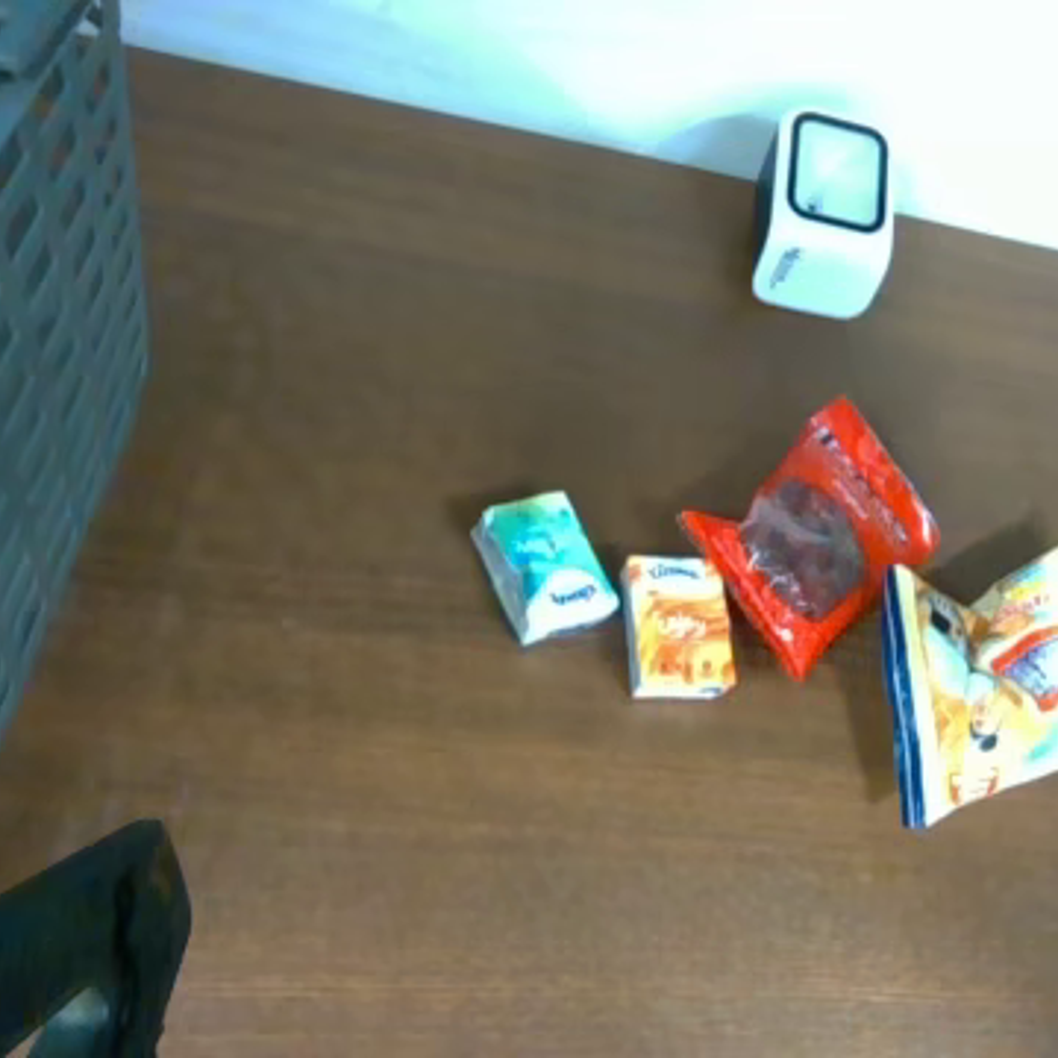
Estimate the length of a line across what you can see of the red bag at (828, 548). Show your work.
True size ≈ 9.8 cm
Endpoints: (773, 476), (871, 605)
Size in pixels = √((871 - 773)² + (605 - 476)²) = 162 px
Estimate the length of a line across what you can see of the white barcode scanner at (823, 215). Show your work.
True size ≈ 13.6 cm
Endpoints: (820, 312), (828, 116)
Size in pixels = √((828 - 820)² + (312 - 116)²) = 196 px
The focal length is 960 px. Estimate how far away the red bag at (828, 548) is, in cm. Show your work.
Distance from the camera = focal length × true size / size in pixels = 960 × 9.8 / 162 = 58.1 cm
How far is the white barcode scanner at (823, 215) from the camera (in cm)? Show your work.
Distance from the camera = focal length × true size / size in pixels = 960 × 13.6 / 196 = 66.6 cm
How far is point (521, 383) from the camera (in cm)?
59.2
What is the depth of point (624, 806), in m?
0.474
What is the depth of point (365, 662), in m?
0.477
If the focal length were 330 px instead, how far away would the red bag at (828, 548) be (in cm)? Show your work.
Distance from the camera = focal length × true size / size in pixels = 330 × 9.8 / 162 = 20.0 cm
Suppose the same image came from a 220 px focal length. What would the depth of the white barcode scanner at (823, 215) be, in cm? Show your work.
Distance from the camera = focal length × true size / size in pixels = 220 × 13.6 / 196 = 15.3 cm
